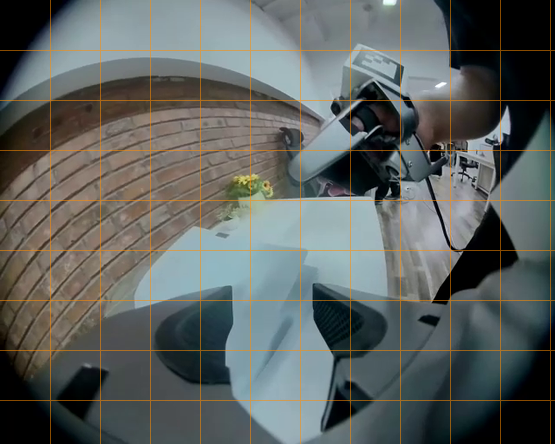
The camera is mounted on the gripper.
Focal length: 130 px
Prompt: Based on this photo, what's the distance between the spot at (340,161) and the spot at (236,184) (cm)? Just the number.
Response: 47.1

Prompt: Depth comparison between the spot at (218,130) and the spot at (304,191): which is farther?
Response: spot at (304,191)

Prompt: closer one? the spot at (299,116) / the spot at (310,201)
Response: spot at (310,201)

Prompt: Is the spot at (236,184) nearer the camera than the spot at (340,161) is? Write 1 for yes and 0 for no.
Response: 0

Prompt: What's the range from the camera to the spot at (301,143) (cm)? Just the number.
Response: 110.0

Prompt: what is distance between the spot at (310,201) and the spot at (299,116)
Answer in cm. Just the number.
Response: 146.3

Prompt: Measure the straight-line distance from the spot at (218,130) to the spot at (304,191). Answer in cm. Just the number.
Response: 85.1

